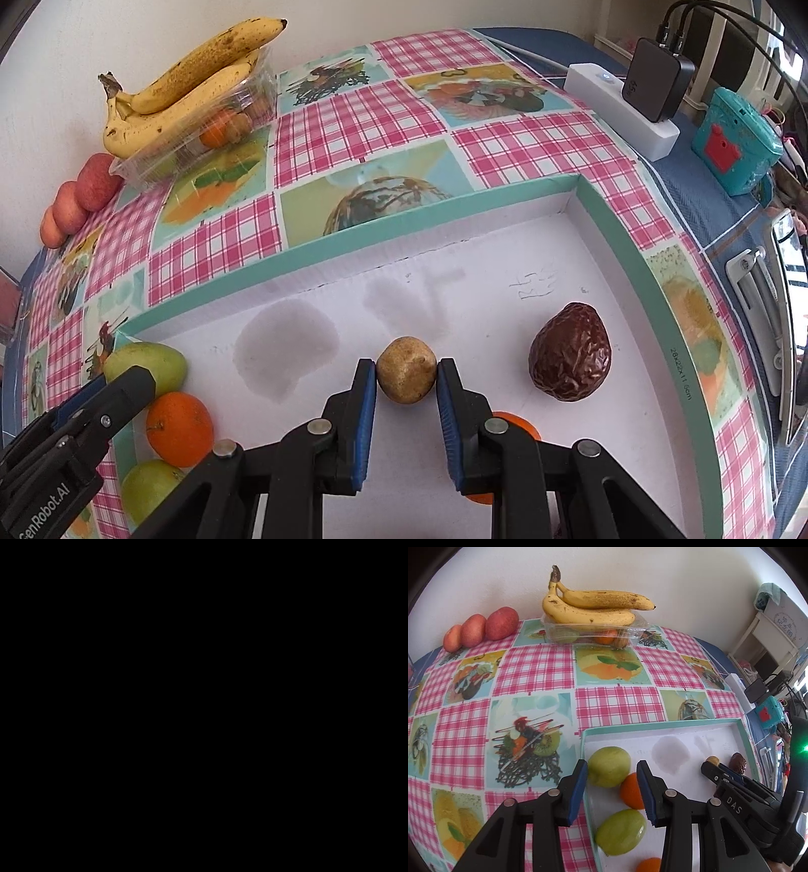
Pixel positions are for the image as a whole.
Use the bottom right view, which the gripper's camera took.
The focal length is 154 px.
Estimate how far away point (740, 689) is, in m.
0.288
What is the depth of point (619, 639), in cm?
24.3
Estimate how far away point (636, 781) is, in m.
0.132
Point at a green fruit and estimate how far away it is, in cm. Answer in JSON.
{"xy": [609, 767], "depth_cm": 12.8}
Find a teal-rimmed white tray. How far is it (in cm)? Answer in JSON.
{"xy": [658, 723], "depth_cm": 17.1}
